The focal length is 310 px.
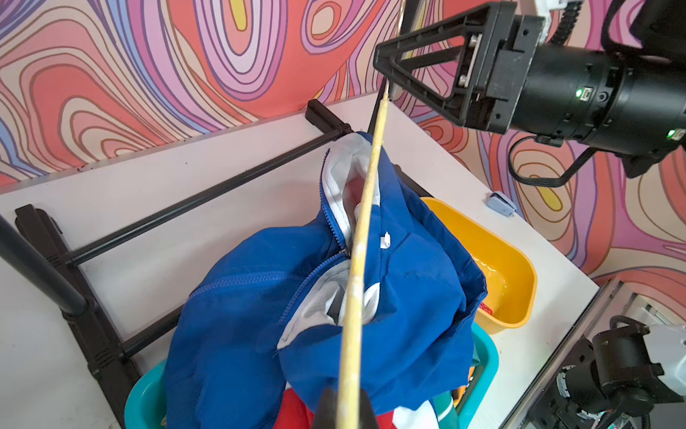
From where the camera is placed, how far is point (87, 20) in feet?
1.555

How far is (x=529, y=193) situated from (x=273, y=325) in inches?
27.97

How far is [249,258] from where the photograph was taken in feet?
1.084

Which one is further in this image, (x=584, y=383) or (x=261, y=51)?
(x=261, y=51)

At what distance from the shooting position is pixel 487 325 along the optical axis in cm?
47.7

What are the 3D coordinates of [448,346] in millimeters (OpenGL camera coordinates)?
(86, -101, -249)

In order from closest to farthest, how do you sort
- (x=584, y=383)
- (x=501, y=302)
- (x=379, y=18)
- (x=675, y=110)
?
(x=675, y=110) → (x=584, y=383) → (x=501, y=302) → (x=379, y=18)

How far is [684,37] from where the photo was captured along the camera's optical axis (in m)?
0.183

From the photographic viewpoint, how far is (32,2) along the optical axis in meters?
0.427

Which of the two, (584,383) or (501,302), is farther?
(501,302)

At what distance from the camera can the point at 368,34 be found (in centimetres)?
82.1

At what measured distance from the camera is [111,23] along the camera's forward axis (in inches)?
19.43

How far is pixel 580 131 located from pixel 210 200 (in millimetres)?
534

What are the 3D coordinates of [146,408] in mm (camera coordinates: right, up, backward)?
(-187, -173, -283)

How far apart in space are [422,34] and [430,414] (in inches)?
10.82

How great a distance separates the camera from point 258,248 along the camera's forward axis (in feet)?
1.120

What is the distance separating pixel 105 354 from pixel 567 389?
0.636 m

